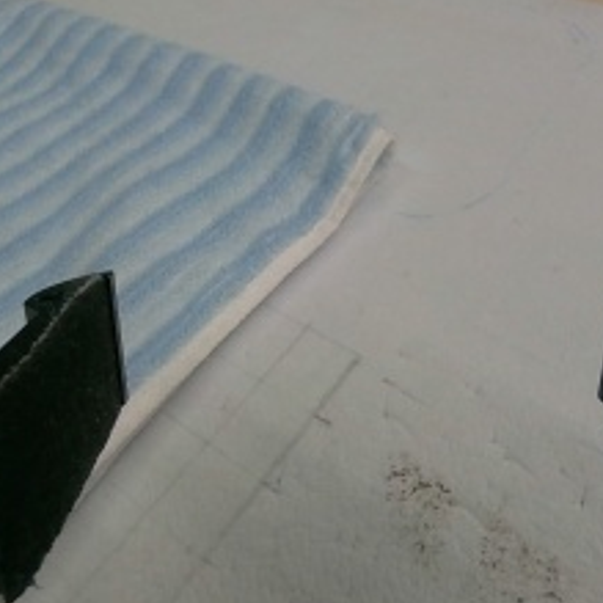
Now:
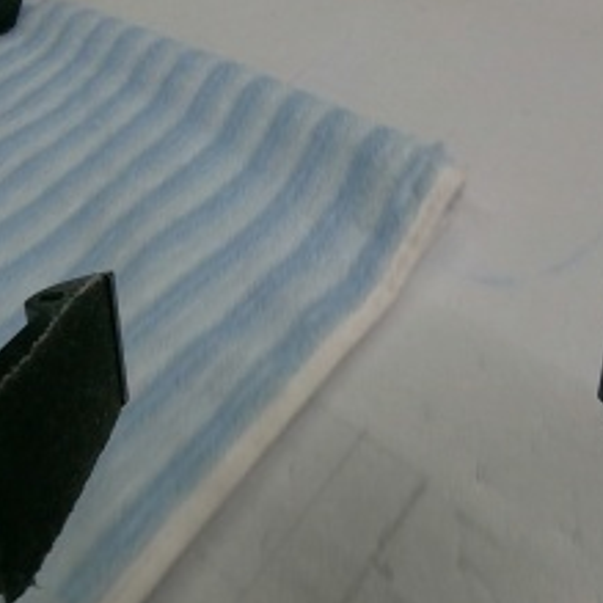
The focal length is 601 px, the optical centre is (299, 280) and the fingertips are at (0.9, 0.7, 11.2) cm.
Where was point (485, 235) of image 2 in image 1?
[410, 183]
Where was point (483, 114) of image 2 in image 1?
[410, 93]
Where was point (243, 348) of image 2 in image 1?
[210, 259]
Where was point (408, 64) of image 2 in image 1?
[350, 56]
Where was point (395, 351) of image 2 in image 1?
[336, 264]
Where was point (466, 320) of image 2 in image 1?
[395, 242]
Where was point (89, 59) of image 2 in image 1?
[71, 49]
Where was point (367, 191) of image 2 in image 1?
[315, 148]
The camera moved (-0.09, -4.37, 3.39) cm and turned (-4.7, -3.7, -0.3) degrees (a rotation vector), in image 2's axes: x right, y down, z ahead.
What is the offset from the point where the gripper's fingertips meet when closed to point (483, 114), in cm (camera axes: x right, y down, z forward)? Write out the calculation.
Same point in image 1: (410, 93)
Lens distortion: small
With the camera's turn undone = (410, 93) rotated by (4.7, 3.7, 0.3) degrees = (456, 35)
Parallax in y = 35 − 114 = -79 px
Pixels from centre = 35 − 280 = -245 px
Depth = (focal length × move down − pixels from centre × move ahead) / parallax = (601 × (-4.37) − (-245) × 3.39) / (-79) = (-2626.37 − (-830.55)) / (-79) = -1795.82 / (-79) = 22.7 cm
Right of the camera = (x − centre x) × depth / focal length = (483 − 299) × 22.7 / 601 = 6.9 cm
Down from the camera = (y − centre y) × depth / focal length = (114 − 280) × 22.7 / 601 = -6.3 cm
Offset = (right, down, depth) − fingertips = (6.9, -6.3, 22.7) − (0.9, 0.7, 11.2) = (6.0, -7.0, 11.5) cm
Between the fingers? no
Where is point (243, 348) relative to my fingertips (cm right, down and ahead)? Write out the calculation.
Same point in image 1: (210, 259)
Lens distortion: small
With the camera's turn undone = (210, 259) rotated by (4.7, 3.7, 0.3) degrees = (249, 209)
Parallax in y = 209 − 348 = -139 px
Pixels from centre = 209 − 280 = -71 px
Depth = (focal length × move down − pixels from centre × move ahead) / parallax = (601 × (-4.37) − (-71) × 3.39) / (-139) = (-2626.37 − (-240.69)) / (-139) = -2385.68 / (-139) = 17.2 cm
Right of the camera = (x − centre x) × depth / focal length = (243 − 299) × 17.2 / 601 = -1.6 cm
Down from the camera = (y − centre y) × depth / focal length = (348 − 280) × 17.2 / 601 = 1.9 cm
Offset = (right, down, depth) − fingertips = (-1.6, 1.9, 17.2) − (0.9, 0.7, 11.2) = (-2.5, 1.2, 6.0) cm
Between the fingers? no
